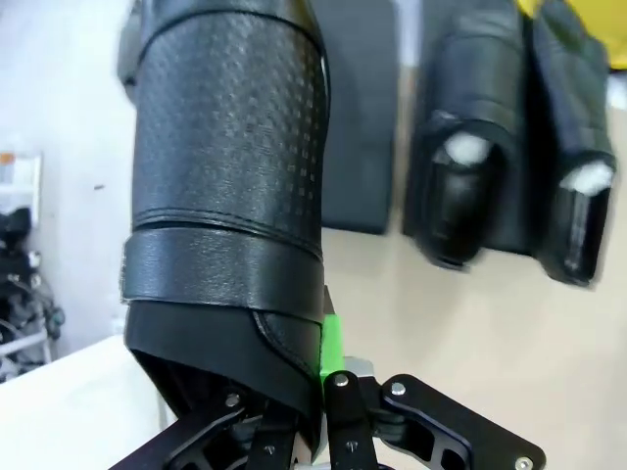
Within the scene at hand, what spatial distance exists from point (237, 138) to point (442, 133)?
0.207m

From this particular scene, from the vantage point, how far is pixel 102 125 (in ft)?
5.800

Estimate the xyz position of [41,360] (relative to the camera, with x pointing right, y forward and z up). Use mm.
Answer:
(-2158, 2094, -949)

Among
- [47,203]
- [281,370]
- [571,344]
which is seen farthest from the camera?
[47,203]

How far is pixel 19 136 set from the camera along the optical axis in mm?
2038

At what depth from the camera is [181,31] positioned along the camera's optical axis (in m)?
0.101

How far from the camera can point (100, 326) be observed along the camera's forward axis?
1892 millimetres

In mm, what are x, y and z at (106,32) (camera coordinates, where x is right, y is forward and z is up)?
(-1346, 1729, 1339)

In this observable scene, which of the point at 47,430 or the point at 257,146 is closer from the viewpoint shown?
the point at 257,146

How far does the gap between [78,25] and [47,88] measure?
517mm

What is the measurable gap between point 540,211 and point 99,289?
2.206 m

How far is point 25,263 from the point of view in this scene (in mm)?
1908

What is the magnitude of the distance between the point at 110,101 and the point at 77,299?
4.143ft

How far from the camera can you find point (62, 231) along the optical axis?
1935 mm

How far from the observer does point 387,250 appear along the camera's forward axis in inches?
17.51

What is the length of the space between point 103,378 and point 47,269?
1.275 m

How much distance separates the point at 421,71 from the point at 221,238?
301mm

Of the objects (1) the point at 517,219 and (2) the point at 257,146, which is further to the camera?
(1) the point at 517,219

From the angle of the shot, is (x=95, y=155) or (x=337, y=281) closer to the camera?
(x=337, y=281)

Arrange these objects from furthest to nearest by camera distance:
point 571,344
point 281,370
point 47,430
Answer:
1. point 47,430
2. point 571,344
3. point 281,370

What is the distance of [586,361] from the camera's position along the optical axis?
15.01 inches

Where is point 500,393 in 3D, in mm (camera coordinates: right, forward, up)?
(258, 420, -213)

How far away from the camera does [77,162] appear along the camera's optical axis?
1.848 m
